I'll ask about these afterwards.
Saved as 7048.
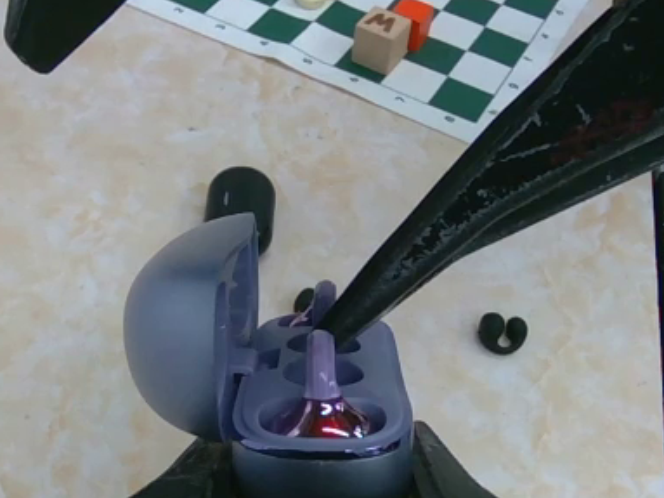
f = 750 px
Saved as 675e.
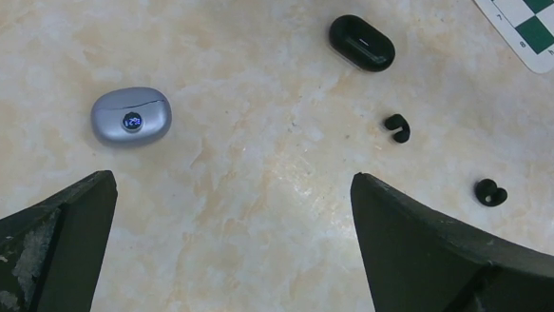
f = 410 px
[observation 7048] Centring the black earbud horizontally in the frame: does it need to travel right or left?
left
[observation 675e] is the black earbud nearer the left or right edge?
right
